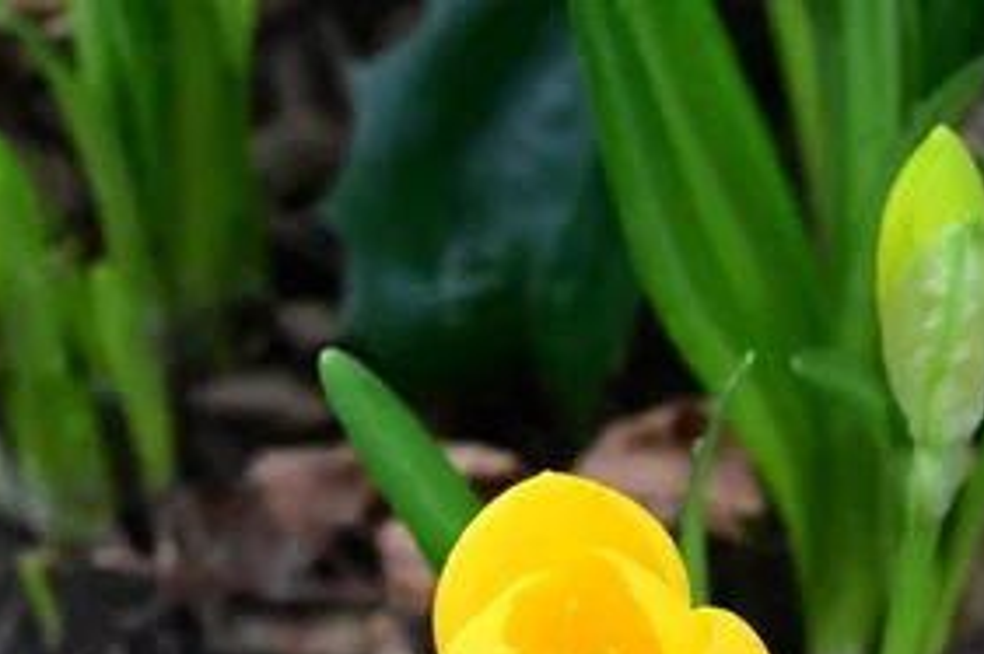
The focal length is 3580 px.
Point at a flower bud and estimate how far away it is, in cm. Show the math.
Position in the image: (940, 292)
Opposite edges: (940, 127), (943, 449)
Apparent size = √((943 − 940)² + (449 − 127)²) = 322 px
Real size ≈ 2.7 cm
Distance from the camera = focal length × real size ÷ apparent size = 3580 × 2.7 ÷ 322 = 30.0 cm
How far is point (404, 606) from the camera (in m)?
0.412
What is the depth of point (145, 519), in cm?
44.2
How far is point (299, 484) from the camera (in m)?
0.428
